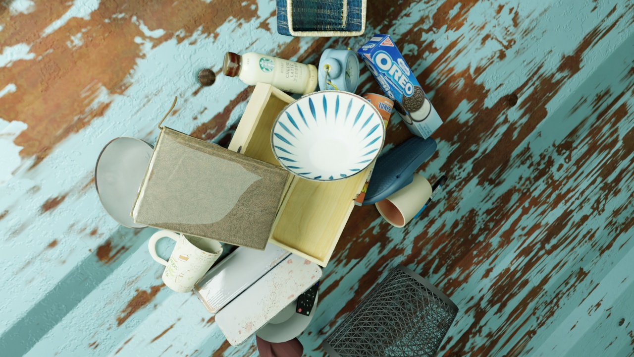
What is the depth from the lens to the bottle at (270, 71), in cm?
78.9
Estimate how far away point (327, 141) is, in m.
0.692
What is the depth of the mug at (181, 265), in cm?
82.1
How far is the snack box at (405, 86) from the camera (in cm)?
90.2
